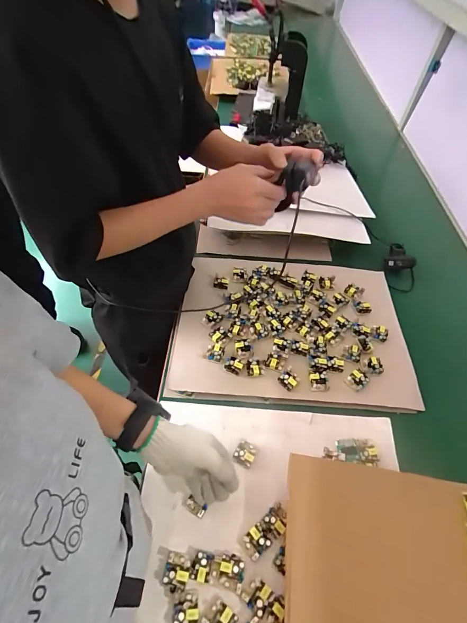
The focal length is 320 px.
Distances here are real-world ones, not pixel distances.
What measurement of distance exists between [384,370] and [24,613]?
626 millimetres

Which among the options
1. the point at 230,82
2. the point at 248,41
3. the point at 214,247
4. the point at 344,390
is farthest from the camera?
the point at 248,41

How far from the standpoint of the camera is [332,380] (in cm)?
61.1

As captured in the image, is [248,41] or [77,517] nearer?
[77,517]

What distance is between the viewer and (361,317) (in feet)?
2.315

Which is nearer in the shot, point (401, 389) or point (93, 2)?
point (93, 2)

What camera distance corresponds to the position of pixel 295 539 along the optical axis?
1.521ft

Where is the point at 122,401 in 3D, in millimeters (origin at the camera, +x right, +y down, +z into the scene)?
(-147, 119, 426)

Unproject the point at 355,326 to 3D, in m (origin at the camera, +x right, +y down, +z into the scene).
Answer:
(0.259, 0.031, 0.684)

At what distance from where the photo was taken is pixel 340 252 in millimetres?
870

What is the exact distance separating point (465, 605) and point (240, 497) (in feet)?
1.055

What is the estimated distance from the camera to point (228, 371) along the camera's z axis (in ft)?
2.012

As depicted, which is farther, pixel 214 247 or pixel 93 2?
pixel 214 247

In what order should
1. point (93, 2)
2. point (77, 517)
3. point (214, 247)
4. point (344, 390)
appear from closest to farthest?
point (77, 517)
point (93, 2)
point (344, 390)
point (214, 247)

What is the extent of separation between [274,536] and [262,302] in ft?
1.385

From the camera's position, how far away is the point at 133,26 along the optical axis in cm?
41.5

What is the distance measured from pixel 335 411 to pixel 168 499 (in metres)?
0.321

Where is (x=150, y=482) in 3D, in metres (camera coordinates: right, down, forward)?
(-0.128, 0.263, 0.496)

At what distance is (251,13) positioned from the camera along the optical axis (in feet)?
7.072

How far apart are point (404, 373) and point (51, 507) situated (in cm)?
62.5

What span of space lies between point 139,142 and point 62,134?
0.090 meters

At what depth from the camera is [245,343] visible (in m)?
0.642

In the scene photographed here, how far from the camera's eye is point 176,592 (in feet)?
1.398
